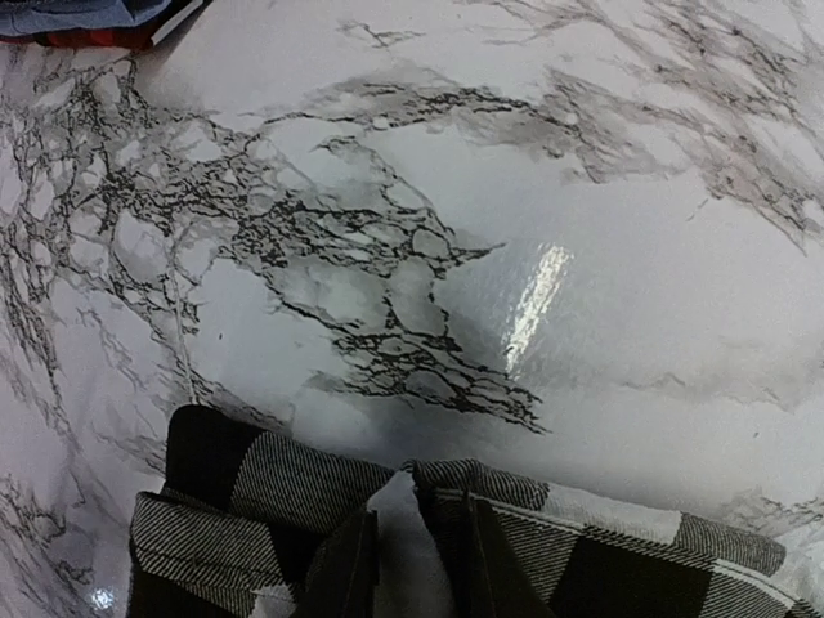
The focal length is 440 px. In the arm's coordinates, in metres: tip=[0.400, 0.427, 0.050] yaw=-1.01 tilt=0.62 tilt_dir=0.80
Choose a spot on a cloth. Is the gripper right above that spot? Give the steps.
Cloth: pixel (259, 524)
Going straight down, the gripper lands at: (406, 530)
Error right in the image: about -0.037 m
Error up in the image: about -0.002 m
Image right, in the arm's axes = (cos(yaw), sin(yaw)) = (cos(-1.01), sin(-1.01)) = (0.532, -0.847)
Image up, in the arm's axes = (-sin(yaw), cos(yaw)) = (0.847, 0.532)
Move = error right * image right + error up * image up = -0.037 * (0.532, -0.847) + (-0.002) * (0.847, 0.532) = (-0.021, 0.030) m
New position = tip + move = (0.400, 0.427) + (-0.021, 0.030) = (0.379, 0.457) m
Length of the move = sqrt((-0.021)^2 + 0.030^2) = 0.037 m
Lined up (within 0.02 m)? 0.037 >= 0.02, so no
